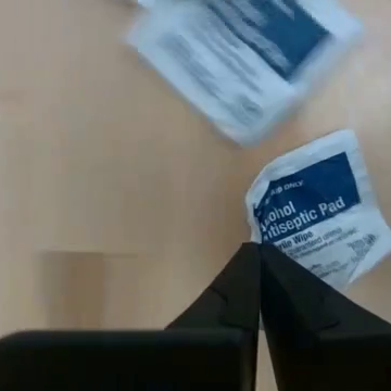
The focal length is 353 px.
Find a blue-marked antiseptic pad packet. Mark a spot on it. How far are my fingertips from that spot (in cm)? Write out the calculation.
Where the fingertips would meet: pixel (259, 256), depth ~ 10.9 cm
Blue-marked antiseptic pad packet: pixel (317, 212), depth ~ 10.8 cm
Forward = object depth - fingertip depth = 10.8 - 10.9 = -0.1 cm
Right of the fingertips ~ 1.8 cm
Down from the fingertips ~ -1.4 cm
Distance = sqrt(forward**2 + right**2 + down**2) = sqrt((-0.1)**2 + 1.8**2 + (-1.4)**2) = 2.3 cm
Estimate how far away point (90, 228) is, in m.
0.116
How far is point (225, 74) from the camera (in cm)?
10.5
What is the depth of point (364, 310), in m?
0.066
